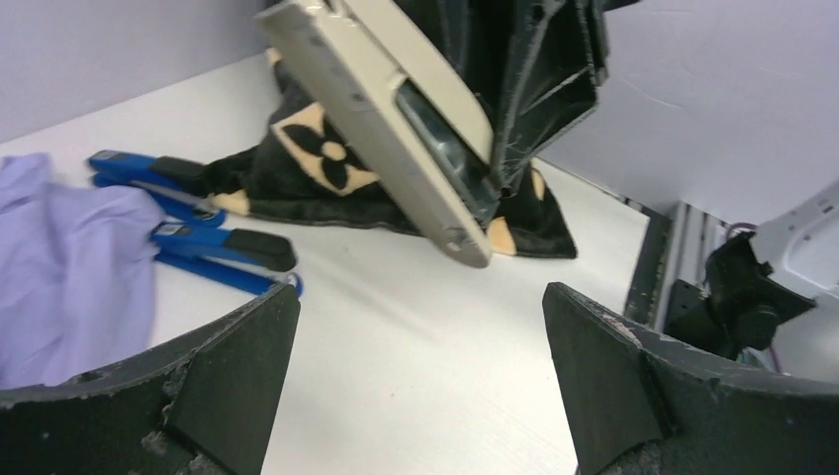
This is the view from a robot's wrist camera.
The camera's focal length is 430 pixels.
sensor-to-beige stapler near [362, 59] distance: 0.155 m
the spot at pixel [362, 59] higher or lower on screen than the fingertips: higher
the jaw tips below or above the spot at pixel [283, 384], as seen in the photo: above
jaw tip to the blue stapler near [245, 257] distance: 0.293 m
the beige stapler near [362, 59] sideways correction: 0.021 m left
